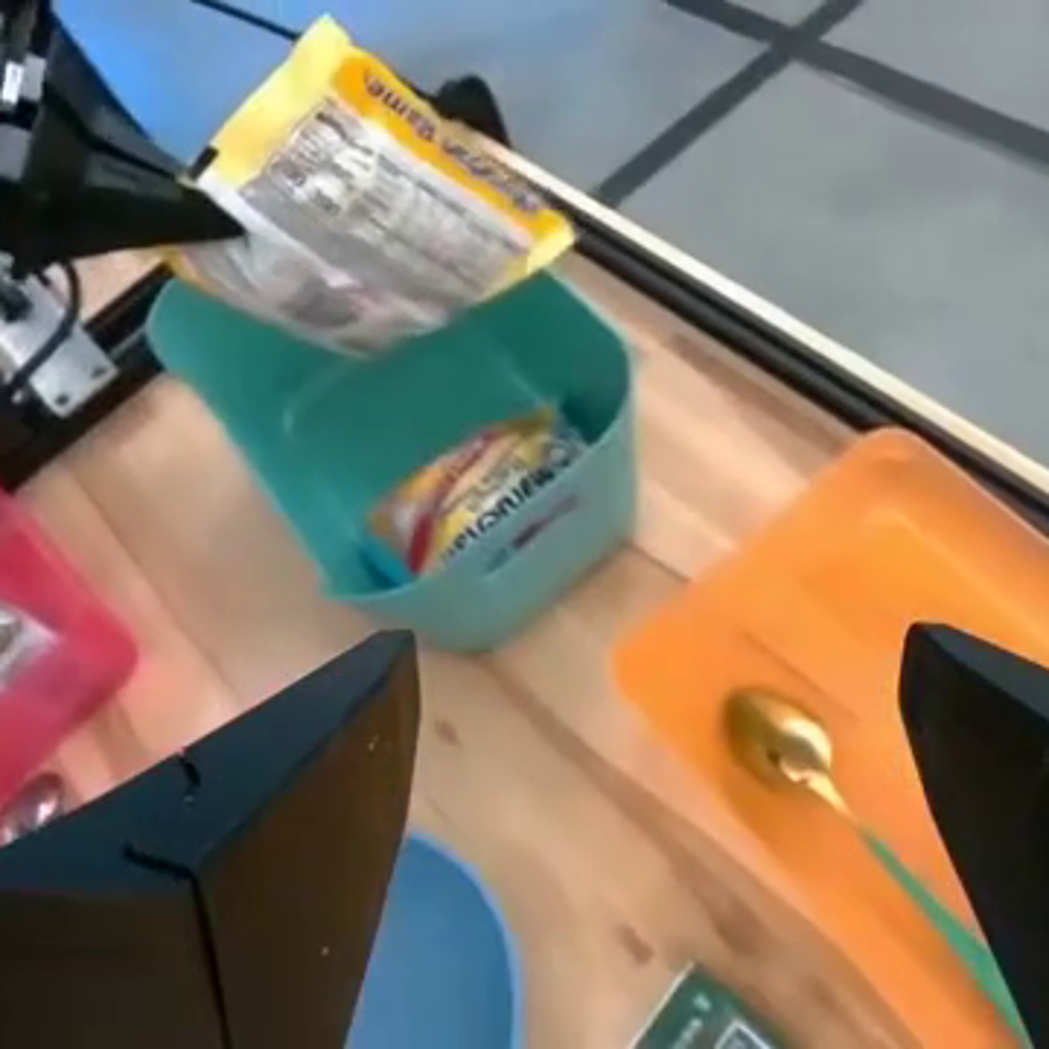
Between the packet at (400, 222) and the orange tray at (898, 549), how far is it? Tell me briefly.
It's about 30.0 centimeters.
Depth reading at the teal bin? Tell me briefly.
62.3 centimeters.
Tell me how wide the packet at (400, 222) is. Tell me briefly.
Approximately 11.0 centimeters.
